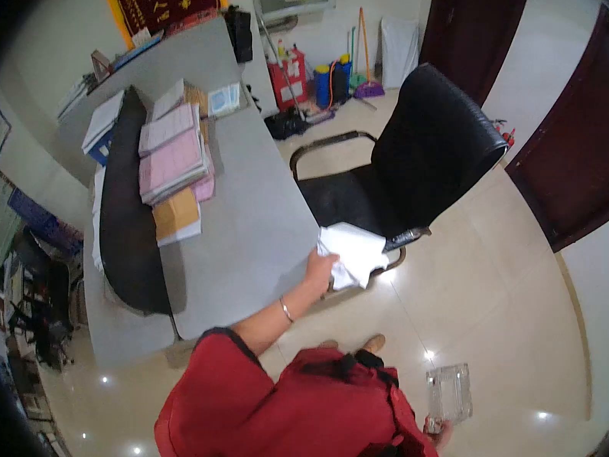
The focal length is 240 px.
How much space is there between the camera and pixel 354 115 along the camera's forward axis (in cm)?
194.6

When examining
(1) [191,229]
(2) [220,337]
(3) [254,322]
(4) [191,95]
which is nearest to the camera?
(2) [220,337]

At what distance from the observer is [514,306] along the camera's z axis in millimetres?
1202

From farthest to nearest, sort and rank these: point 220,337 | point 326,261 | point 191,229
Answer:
point 191,229 > point 326,261 > point 220,337

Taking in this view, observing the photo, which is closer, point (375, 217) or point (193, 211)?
point (193, 211)

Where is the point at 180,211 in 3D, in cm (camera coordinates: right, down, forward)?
(-48.1, -6.3, 81.5)

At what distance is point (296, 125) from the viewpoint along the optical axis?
1856mm

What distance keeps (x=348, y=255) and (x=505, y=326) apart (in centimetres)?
177.5

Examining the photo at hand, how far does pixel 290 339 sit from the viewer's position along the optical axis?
132.8 cm

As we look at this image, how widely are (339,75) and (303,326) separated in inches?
76.96

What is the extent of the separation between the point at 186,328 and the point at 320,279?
0.532 metres

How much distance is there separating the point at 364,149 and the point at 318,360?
1812 millimetres

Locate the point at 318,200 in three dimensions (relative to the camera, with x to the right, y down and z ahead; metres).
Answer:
(0.071, -0.141, 1.166)

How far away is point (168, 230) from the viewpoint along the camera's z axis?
800mm

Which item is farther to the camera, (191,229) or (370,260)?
(191,229)

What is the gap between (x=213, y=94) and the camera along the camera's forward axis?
105.7cm

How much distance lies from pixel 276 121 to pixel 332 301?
144.5 cm

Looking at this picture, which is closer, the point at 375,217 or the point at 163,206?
the point at 163,206

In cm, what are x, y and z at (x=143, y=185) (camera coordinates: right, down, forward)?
(-63.3, -15.9, 75.2)

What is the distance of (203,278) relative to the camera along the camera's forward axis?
0.732m

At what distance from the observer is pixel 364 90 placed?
1968 millimetres

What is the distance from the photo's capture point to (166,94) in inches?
36.85

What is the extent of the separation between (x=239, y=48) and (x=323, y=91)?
0.860 metres
